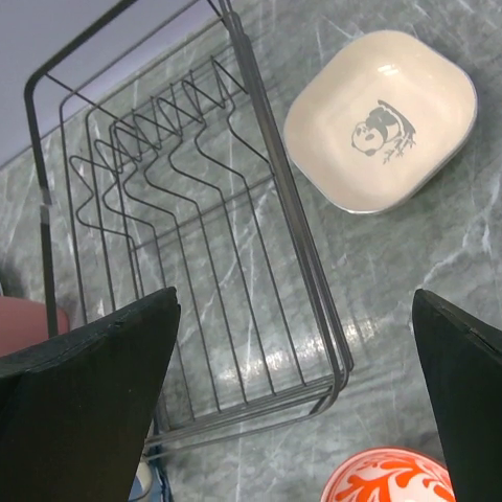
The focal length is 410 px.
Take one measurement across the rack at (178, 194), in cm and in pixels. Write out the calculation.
True span ≈ 42.6 cm
Edges: (97, 20), (230, 437)
Span in the image = sqrt((230 - 97)^2 + (437 - 20)^2) = 438 px
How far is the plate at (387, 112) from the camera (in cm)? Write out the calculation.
True span ≈ 15.3 cm
Edges: (314, 185), (442, 57)
Span in the image = sqrt((442 - 314)^2 + (185 - 57)^2) = 181 px
Depth = focal length * true span / span in the image = 410 * 15.3 / 181 = 34.7 cm
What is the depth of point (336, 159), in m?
0.384
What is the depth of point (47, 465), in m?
0.077
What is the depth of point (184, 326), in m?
0.434
